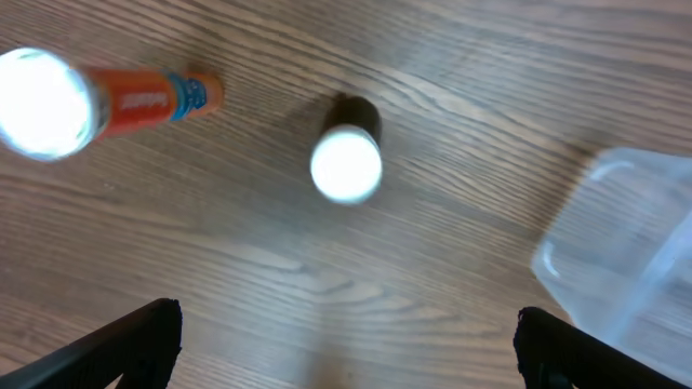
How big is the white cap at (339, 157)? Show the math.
True size ≈ 3.1 cm
Edges: (320, 138), (373, 191)
Size in pixels = √((373 - 320)² + (191 - 138)²) = 75 px
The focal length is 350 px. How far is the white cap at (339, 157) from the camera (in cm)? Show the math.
Distance from the camera = focal length · true size / size in pixels = 350 · 3.1 / 75 = 14.5 cm
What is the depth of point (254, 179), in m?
0.26
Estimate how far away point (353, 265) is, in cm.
28.0
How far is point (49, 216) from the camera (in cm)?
27.1
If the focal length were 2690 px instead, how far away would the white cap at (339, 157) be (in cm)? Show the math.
Distance from the camera = focal length · true size / size in pixels = 2690 · 3.1 / 75 = 111.2 cm
